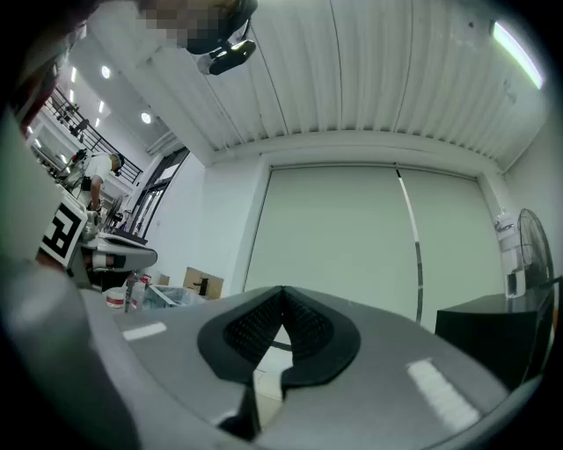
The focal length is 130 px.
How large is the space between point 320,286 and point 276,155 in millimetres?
1669

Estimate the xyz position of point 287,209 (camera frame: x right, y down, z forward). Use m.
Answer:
(0.034, -0.152, 1.514)

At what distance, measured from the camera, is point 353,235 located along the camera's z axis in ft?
3.974

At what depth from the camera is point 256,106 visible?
4.291 ft

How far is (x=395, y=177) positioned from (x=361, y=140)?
0.627 metres

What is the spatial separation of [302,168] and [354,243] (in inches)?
45.99

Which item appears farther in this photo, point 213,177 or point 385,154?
point 213,177

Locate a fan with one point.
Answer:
[529,264]

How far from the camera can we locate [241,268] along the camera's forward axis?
1264mm

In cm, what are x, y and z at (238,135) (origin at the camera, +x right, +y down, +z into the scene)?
(-67.3, -129.3, 170.7)

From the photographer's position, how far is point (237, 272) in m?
1.212

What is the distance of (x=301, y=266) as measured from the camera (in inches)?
48.15

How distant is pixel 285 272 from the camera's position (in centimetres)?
124.0

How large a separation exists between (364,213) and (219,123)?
2.218 m

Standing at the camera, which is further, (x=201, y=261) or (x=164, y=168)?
(x=164, y=168)

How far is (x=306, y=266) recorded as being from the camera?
1212 millimetres

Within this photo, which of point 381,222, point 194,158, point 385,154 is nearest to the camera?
point 381,222

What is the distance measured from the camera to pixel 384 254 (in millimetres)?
1057
